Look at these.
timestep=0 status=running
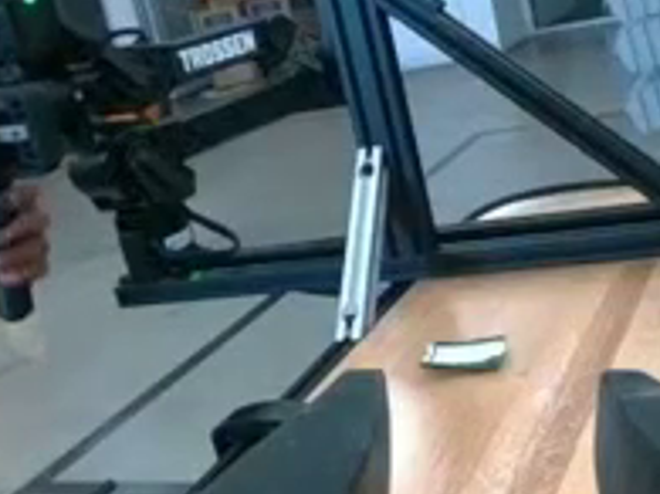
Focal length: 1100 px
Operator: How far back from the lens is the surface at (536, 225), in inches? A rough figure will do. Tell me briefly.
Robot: It's about 32 in away.
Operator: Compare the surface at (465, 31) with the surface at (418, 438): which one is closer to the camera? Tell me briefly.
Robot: The nearer one is the surface at (418, 438).
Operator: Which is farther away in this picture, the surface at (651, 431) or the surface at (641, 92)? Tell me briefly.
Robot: The surface at (641, 92) is further away.
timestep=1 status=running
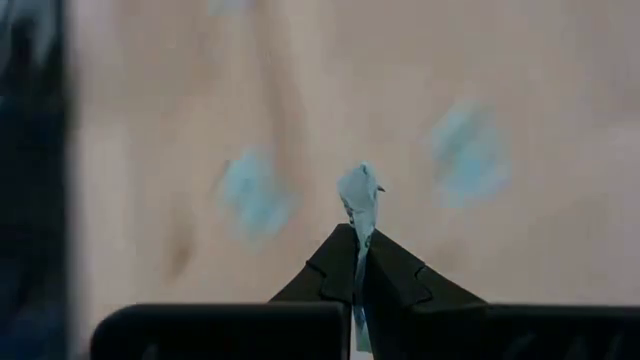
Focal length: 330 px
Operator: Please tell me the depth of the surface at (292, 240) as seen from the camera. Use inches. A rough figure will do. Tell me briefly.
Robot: Somewhere near 8 in.
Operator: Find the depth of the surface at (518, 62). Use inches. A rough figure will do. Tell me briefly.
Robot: The camera is 8 in from the surface at (518, 62).
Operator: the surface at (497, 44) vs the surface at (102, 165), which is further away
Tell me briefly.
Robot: The more distant is the surface at (102, 165).
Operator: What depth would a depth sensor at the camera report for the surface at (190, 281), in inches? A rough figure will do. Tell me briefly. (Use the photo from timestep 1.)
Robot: The camera is 9 in from the surface at (190, 281).
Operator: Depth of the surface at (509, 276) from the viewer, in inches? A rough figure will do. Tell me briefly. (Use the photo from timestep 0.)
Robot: It's roughly 31 in from the lens.
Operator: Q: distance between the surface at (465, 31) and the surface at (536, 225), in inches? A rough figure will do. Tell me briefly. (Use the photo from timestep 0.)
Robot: Just about 6 in.
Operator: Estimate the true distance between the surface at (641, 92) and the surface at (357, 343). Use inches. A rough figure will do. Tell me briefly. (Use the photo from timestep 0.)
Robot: About 84 in.
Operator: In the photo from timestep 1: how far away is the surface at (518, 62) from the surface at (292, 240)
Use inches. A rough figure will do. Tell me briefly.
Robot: Around 7 in.
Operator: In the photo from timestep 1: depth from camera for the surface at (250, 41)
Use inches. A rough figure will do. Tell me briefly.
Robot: Somewhere near 10 in.
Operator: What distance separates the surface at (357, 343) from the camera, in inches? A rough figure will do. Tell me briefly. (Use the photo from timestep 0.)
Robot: Around 29 in.
